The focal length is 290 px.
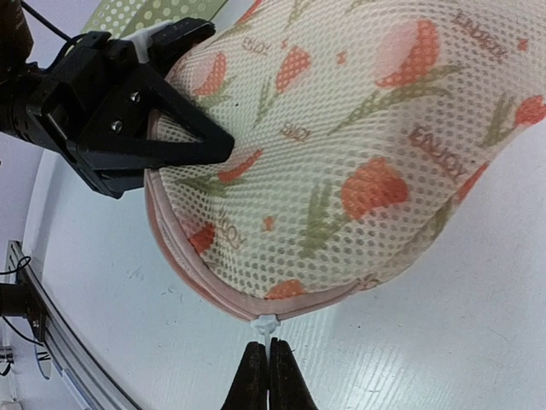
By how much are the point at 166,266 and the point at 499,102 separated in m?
0.262

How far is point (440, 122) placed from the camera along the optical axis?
81 millimetres

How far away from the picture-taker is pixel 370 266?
3.44 inches

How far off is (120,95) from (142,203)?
16.3 cm

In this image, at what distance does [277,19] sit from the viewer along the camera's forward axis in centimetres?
14.2

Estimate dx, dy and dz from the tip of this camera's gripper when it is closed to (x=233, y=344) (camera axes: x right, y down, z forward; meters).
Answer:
(-0.026, 0.054, 0.110)

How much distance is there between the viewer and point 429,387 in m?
0.132

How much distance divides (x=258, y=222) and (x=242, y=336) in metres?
0.133

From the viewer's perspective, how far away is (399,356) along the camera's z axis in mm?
146

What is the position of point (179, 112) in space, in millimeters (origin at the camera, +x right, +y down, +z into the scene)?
(-47, -51, 149)

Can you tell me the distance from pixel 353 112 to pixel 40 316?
1.733ft

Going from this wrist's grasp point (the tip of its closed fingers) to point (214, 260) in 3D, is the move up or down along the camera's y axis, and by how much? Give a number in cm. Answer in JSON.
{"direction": "up", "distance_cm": 3.0}

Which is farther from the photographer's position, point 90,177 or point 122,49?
point 90,177

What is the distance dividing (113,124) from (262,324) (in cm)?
12.2

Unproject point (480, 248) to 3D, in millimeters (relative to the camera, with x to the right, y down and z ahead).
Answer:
(121, 24, 135)

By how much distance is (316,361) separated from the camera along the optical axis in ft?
0.562

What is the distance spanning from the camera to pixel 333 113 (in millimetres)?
110

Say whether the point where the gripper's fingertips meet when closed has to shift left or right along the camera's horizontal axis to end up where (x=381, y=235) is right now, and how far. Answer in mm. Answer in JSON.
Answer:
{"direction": "right", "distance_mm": 35}

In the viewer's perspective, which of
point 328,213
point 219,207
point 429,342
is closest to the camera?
point 328,213

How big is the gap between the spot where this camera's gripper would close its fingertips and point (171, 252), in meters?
0.060

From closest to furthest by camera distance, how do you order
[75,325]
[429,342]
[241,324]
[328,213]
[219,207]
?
1. [328,213]
2. [219,207]
3. [429,342]
4. [241,324]
5. [75,325]

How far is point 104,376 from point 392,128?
0.378 m

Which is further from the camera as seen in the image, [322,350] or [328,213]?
[322,350]

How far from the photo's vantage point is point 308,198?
9.7cm

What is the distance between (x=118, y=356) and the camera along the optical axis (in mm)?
272

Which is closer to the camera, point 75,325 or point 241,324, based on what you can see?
point 241,324

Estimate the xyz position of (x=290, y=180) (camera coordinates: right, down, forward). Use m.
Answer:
(0.008, -0.009, 0.106)
